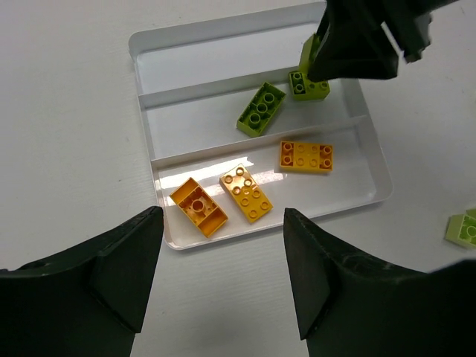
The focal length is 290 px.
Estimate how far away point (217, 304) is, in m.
0.330
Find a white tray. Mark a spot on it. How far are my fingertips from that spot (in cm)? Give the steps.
Where the fingertips would meet: pixel (221, 214), depth ~ 14.9 cm
White tray: pixel (201, 71), depth ~ 38.0 cm
Forward = object depth - fingertip depth = 38.0 - 14.9 = 23.1 cm
Right of the fingertips ~ -3.5 cm
Down from the fingertips ~ -16.1 cm
Distance = sqrt(forward**2 + right**2 + down**2) = sqrt(23.1**2 + (-3.5)**2 + (-16.1)**2) = 28.4 cm
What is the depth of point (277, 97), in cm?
36.5
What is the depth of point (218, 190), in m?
0.352
